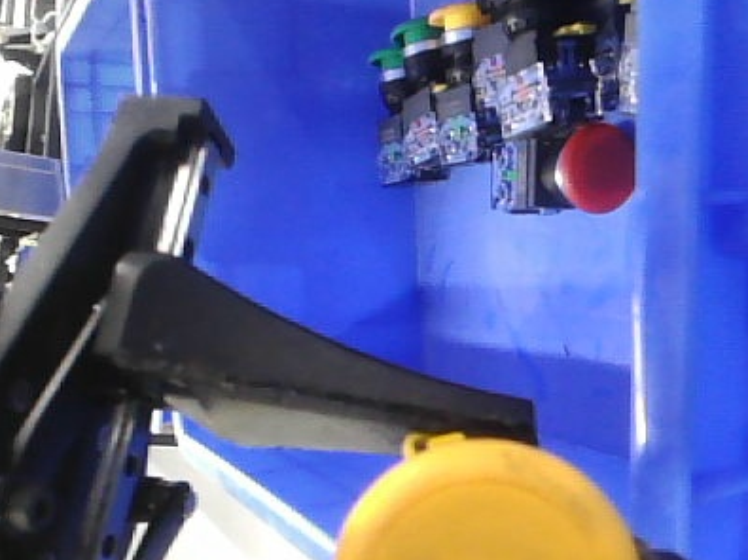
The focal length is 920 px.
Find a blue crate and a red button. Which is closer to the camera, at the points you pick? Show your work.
Blue crate: at (688, 335), depth ≈ 15.4 cm
Red button: at (595, 169), depth ≈ 38.0 cm
Depths: 15.4 < 38.0
Closer: blue crate
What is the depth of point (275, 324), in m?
0.149
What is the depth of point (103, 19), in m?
0.791
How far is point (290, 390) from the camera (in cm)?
14.8
